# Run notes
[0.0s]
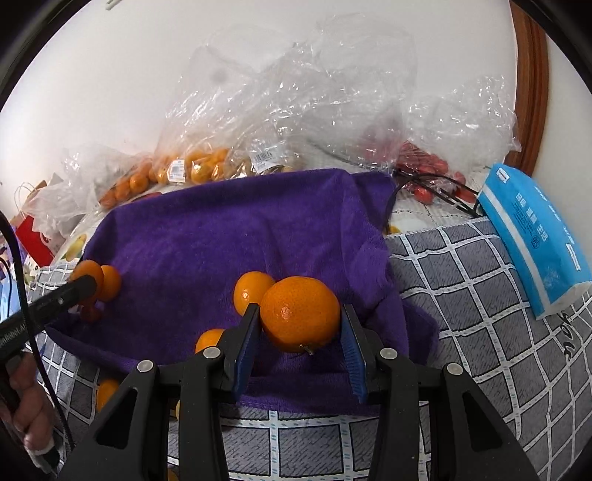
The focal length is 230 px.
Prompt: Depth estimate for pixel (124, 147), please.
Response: 0.371m

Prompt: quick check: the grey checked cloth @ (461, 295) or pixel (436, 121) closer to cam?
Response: The grey checked cloth @ (461, 295)

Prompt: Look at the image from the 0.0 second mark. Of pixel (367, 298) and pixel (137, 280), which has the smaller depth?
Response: Pixel (367, 298)

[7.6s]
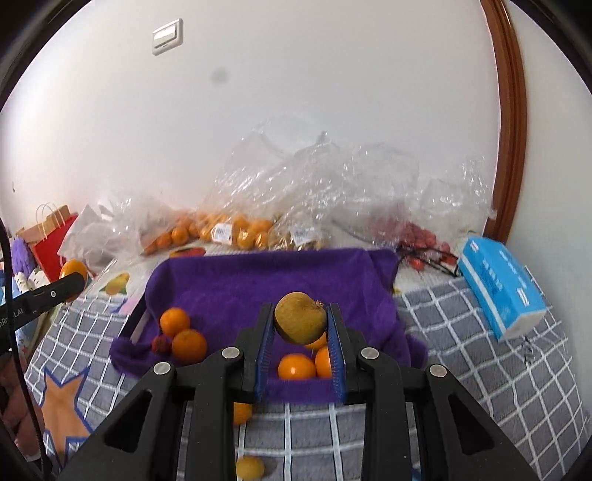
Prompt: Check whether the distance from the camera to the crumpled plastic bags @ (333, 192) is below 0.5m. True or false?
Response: True

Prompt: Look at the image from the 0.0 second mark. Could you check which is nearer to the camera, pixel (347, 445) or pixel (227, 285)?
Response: Pixel (347, 445)

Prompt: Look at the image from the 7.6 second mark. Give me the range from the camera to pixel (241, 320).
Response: 0.271m

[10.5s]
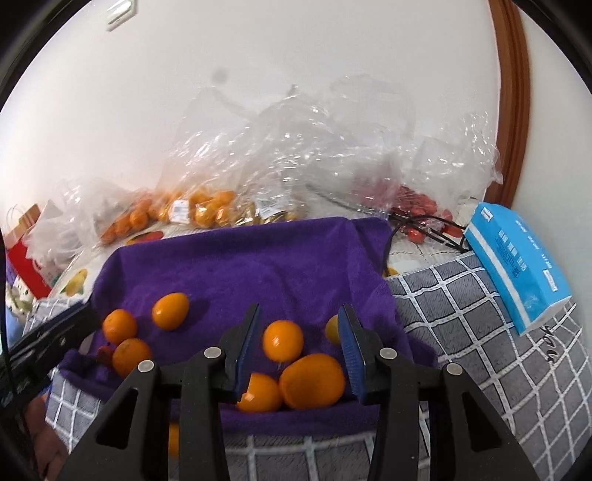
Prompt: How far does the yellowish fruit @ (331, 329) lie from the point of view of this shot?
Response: 0.172m

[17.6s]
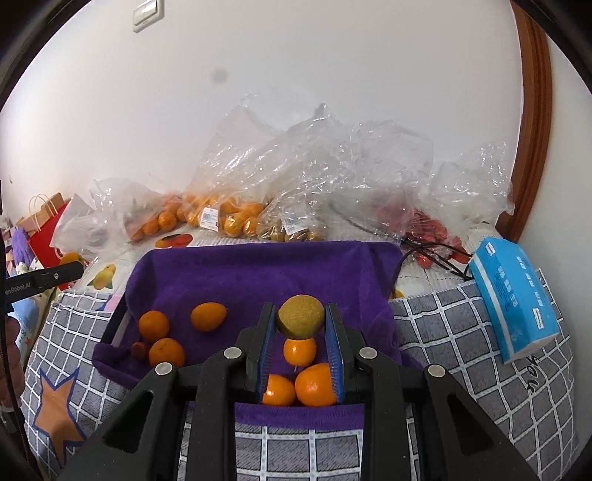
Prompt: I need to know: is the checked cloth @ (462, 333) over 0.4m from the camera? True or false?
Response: False

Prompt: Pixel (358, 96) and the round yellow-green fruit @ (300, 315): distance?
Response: 0.370m

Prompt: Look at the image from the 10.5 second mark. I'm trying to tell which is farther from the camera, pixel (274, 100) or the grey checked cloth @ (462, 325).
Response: Pixel (274, 100)

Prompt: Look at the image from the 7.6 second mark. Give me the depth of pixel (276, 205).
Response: 0.420m

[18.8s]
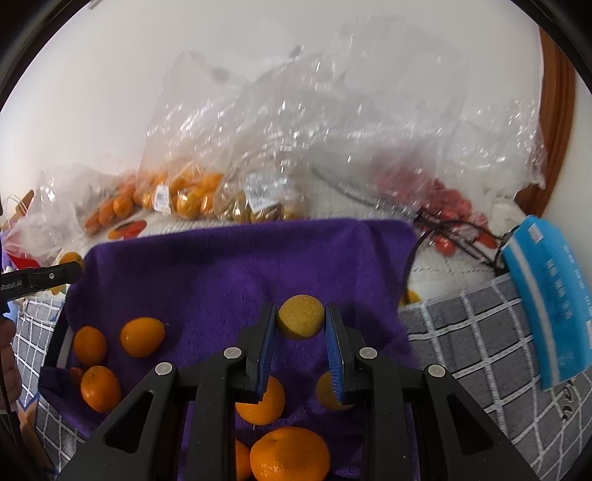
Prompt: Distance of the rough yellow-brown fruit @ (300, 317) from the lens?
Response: 0.108m

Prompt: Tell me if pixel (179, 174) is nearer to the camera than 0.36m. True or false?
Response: True

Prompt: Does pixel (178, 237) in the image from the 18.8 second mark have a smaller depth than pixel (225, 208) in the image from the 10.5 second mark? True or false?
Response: True

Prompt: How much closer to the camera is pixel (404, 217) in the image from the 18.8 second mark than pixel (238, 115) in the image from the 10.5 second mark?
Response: 0.081m

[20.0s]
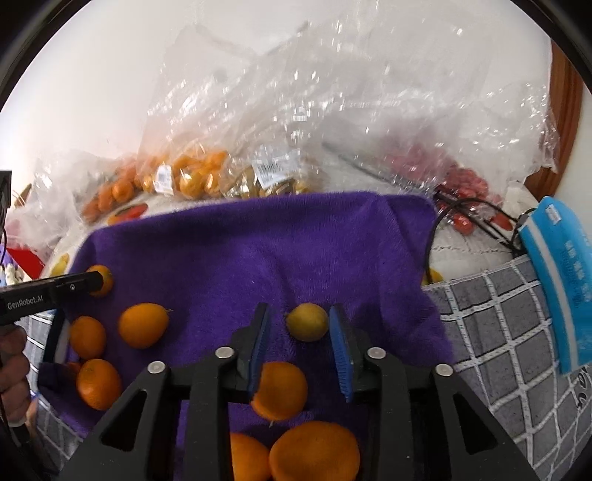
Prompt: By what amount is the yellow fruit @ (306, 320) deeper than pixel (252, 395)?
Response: 0.061m

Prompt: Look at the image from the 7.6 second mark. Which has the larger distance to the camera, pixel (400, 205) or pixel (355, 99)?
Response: Pixel (355, 99)

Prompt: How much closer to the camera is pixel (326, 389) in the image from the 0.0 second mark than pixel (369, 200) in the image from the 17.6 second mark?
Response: 0.187m

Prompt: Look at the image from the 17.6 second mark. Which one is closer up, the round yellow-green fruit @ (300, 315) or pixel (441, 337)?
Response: The round yellow-green fruit @ (300, 315)

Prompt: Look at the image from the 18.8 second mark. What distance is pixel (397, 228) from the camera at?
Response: 0.199m

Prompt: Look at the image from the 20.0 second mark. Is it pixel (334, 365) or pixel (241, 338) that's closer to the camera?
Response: Pixel (241, 338)

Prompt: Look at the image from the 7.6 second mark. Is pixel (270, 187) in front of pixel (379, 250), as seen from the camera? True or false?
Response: False

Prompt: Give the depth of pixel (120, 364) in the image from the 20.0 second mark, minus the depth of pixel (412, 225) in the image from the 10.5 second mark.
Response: -0.147m

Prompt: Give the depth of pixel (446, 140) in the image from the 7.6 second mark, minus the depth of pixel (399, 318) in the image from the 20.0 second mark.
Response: 0.257m

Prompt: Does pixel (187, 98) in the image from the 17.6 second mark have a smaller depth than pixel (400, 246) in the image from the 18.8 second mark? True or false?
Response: False

